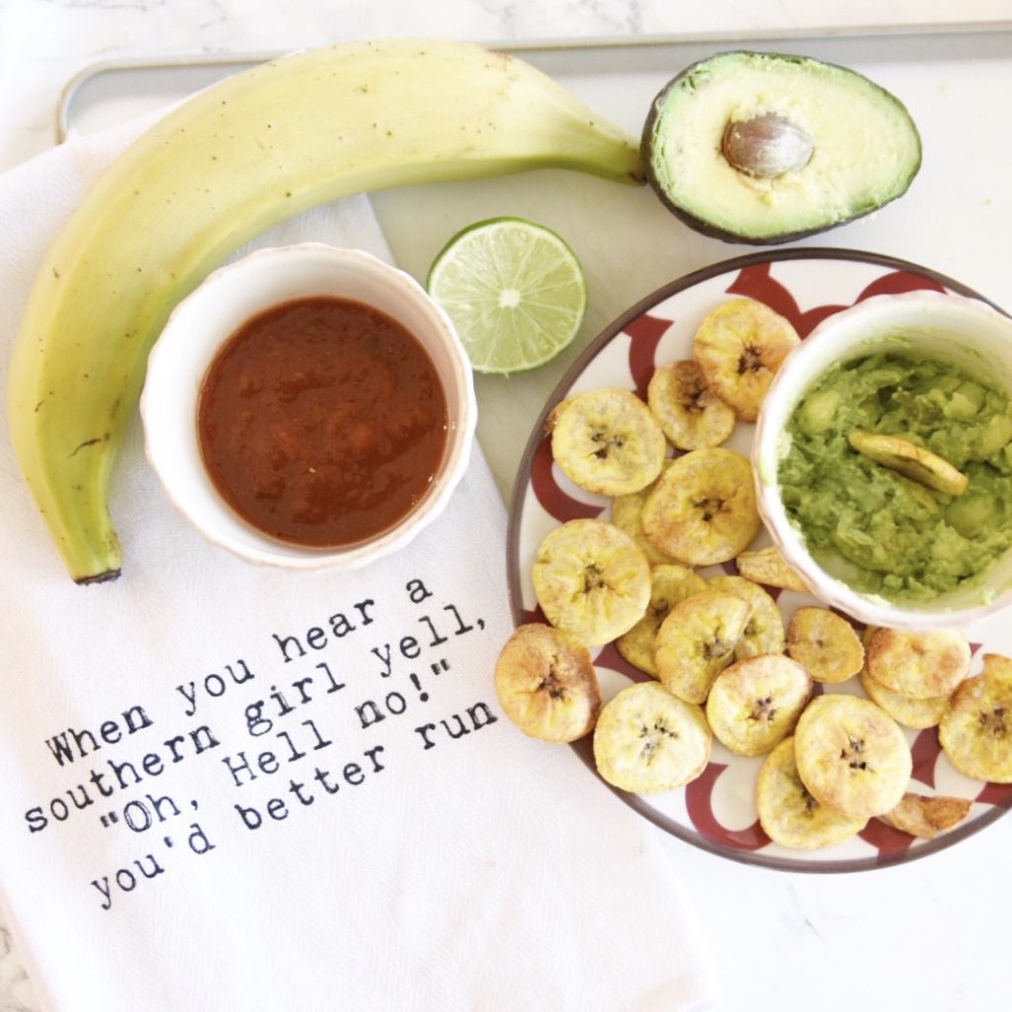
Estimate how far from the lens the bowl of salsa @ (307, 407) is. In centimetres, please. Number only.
54.1
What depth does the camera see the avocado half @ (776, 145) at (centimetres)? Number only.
55.0
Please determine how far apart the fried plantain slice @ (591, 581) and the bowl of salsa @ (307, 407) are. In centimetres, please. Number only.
11.0
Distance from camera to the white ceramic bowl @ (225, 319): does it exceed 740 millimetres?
no
